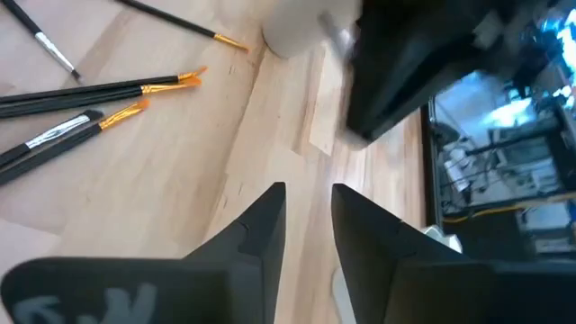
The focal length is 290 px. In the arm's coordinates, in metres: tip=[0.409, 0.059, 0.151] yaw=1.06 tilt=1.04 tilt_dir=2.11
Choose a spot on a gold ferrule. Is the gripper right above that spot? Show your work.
Gold ferrule: pixel (130, 111)
Going straight down, the gripper lands at: (162, 263)
Gap right in the picture ≈ -0.052 m
Gap up in the picture ≈ 0.107 m
Picture right, in the arm's axes = (cos(yaw), sin(yaw)) = (cos(1.06), sin(1.06)) = (0.489, 0.872)
Picture up, in the arm's axes = (-sin(yaw), cos(yaw)) = (-0.872, 0.489)
Move = gap right · picture right + gap up · picture up = -0.052 · (0.489, 0.872) + 0.107 · (-0.872, 0.489) = (-0.119, 0.007) m
Goal = tip + move = (0.409, 0.059) + (-0.119, 0.007) = (0.290, 0.066) m
Length of the move = √((-0.119)² + 0.007²) = 0.119 m
Lined up (within 0.02 m)? 0.119 ≥ 0.02, so no
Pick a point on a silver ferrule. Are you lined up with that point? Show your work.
Silver ferrule: pixel (67, 126)
Going straight down, the gripper lands at: (162, 263)
Gap right in the picture ≈ -0.086 m
Gap up in the picture ≈ 0.080 m
Picture right, in the arm's axes = (cos(yaw), sin(yaw)) = (cos(1.06), sin(1.06)) = (0.489, 0.872)
Picture up, in the arm's axes = (-sin(yaw), cos(yaw)) = (-0.872, 0.489)
Move = gap right · picture right + gap up · picture up = -0.086 · (0.489, 0.872) + 0.080 · (-0.872, 0.489) = (-0.112, -0.036) m
Goal = tip + move = (0.409, 0.059) + (-0.112, -0.036) = (0.297, 0.023) m
Length of the move = √((-0.112)² + (-0.036)²) = 0.118 m
Lined up (within 0.02 m)? 0.118 ≥ 0.02, so no
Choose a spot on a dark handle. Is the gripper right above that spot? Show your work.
Dark handle: pixel (24, 19)
Going straight down, the gripper lands at: (162, 263)
Gap right in the picture ≈ -0.130 m
Gap up in the picture ≈ 0.145 m
Picture right, in the arm's axes = (cos(yaw), sin(yaw)) = (cos(1.06), sin(1.06)) = (0.489, 0.872)
Picture up, in the arm's axes = (-sin(yaw), cos(yaw)) = (-0.872, 0.489)
Move = gap right · picture right + gap up · picture up = -0.130 · (0.489, 0.872) + 0.145 · (-0.872, 0.489) = (-0.190, -0.042) m
Goal = tip + move = (0.409, 0.059) + (-0.190, -0.042) = (0.219, 0.017) m
Length of the move = √((-0.190)² + (-0.042)²) = 0.195 m
Lined up (within 0.02 m)? 0.195 ≥ 0.02, so no
